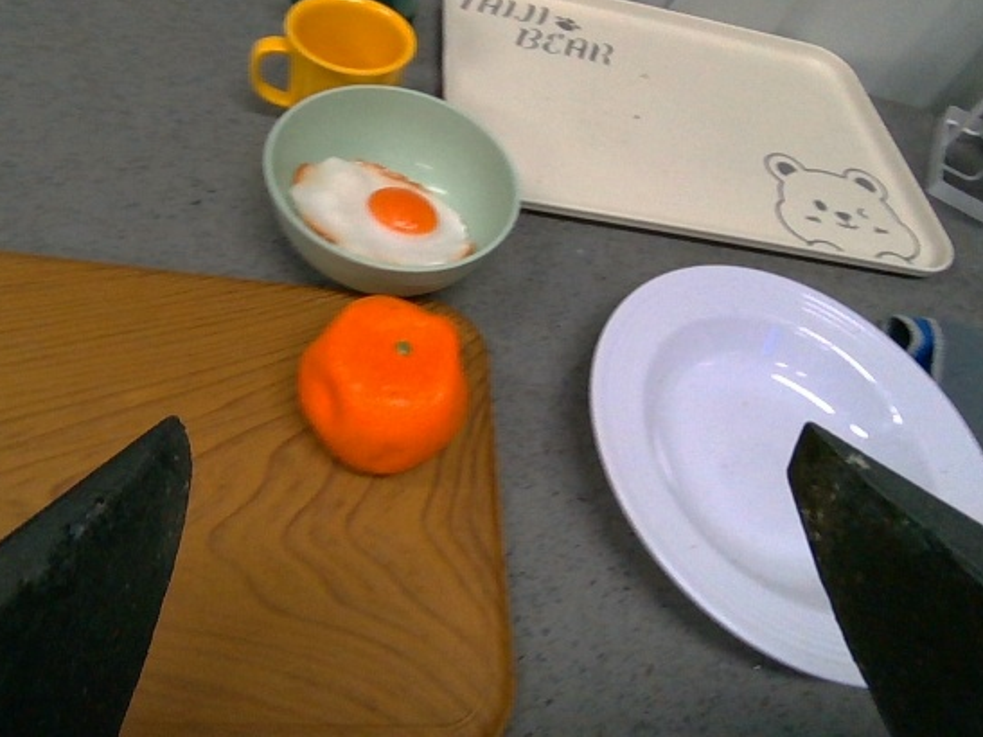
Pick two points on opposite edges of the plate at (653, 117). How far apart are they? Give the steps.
Physical size ≈ 38.2 cm
Opposite edges: (443, 75), (911, 173)
Size in the image = √((911 − 443)² + (173 − 75)²) = 478 px
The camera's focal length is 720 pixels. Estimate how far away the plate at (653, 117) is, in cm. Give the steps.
Depth = focal length × physical size ÷ size in the image = 720 × 38.2 ÷ 478 = 57.5 cm
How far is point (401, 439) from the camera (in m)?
0.285
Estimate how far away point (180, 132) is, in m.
0.435
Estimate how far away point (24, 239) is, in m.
0.367
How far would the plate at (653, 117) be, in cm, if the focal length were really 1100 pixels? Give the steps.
Depth = focal length × physical size ÷ size in the image = 1100 × 38.2 ÷ 478 = 87.9 cm
